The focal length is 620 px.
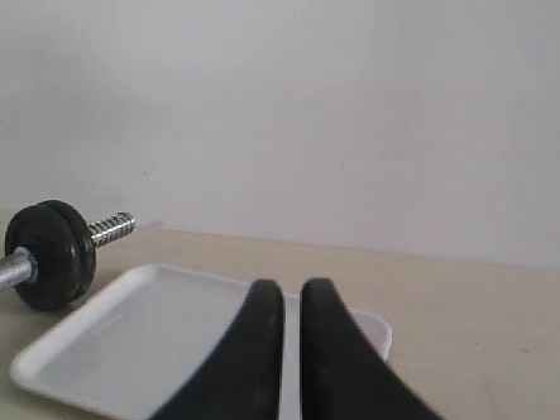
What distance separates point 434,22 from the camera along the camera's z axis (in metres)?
0.601

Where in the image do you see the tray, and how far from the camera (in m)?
(140, 339), 0.536 m

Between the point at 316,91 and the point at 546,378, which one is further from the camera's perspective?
the point at 316,91

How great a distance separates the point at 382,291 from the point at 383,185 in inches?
4.64

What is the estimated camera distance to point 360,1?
1.980ft

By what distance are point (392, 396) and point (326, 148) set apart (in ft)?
1.958

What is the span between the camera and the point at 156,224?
73.6cm

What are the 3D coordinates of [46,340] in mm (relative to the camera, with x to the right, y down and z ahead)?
(-185, 103, 516)

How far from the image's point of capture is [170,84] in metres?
0.666

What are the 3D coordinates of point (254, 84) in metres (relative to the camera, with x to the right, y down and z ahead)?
(-0.027, -0.133, 0.652)

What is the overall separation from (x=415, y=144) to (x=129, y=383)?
0.364 metres

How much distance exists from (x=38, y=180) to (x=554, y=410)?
22.76 inches

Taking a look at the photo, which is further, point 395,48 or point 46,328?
point 395,48

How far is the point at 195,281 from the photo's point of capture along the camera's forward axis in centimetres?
62.5

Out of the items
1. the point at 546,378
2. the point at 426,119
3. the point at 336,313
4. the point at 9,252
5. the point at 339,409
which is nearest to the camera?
the point at 339,409

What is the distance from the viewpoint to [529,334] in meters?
0.572

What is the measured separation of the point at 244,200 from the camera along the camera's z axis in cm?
70.7

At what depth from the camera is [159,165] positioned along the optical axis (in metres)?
0.705
